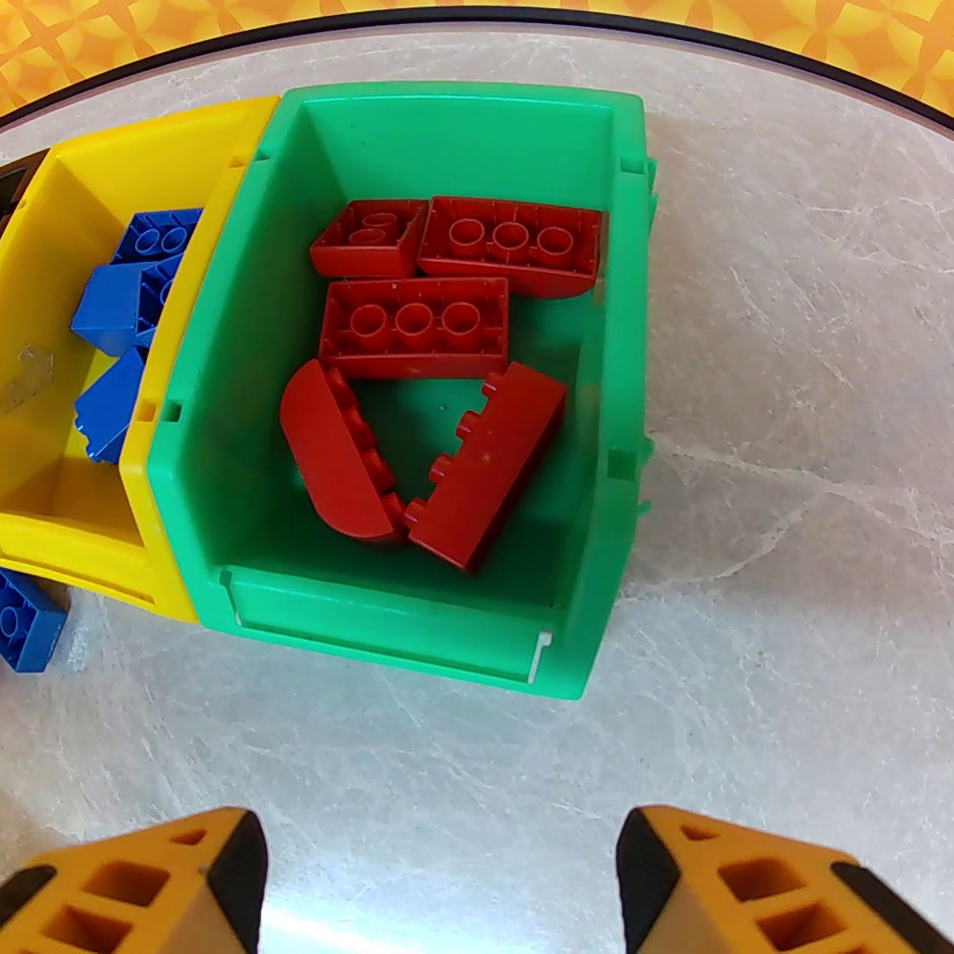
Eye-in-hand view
Prompt: Would cropping away the right half of this picture keep the blue brick at (20, 620) in view?
Response: yes

Prompt: Should a stitched panorama frame go on the left or right edge to reveal more space on the side of the gripper opposite the blue brick at (20, 620)?
Response: right

